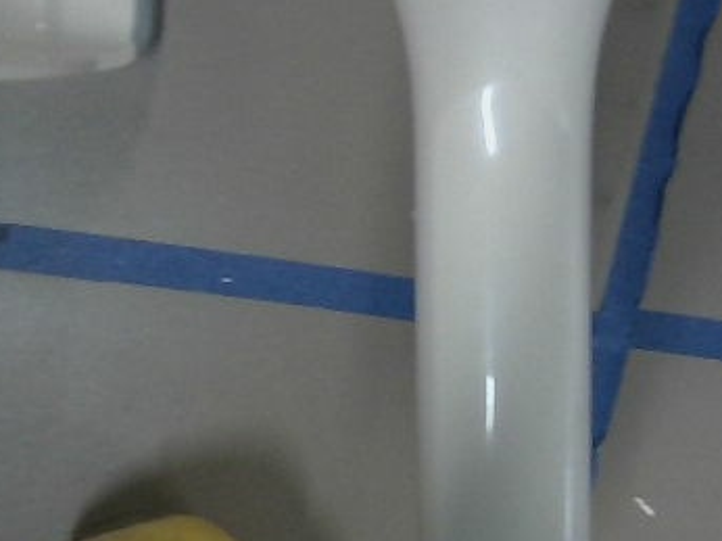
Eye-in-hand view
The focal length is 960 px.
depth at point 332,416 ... 0.225 m
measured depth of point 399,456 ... 0.229 m
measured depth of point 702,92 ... 0.214 m
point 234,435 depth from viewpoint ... 0.224 m
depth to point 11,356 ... 0.215 m
